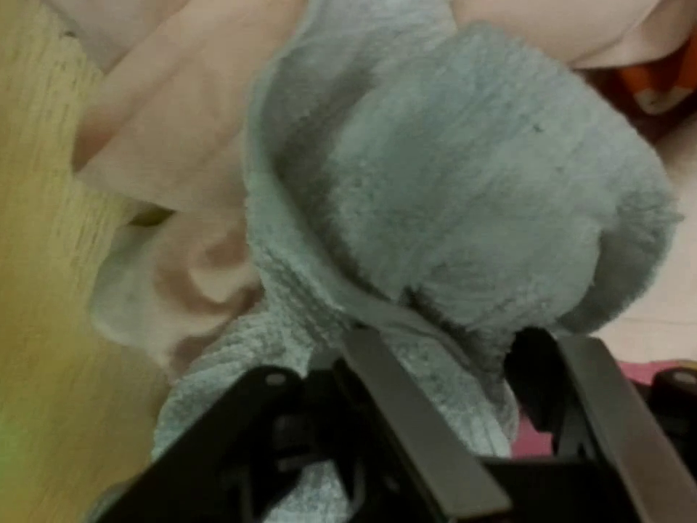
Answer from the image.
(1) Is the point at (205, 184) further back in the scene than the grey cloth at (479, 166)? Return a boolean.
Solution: True
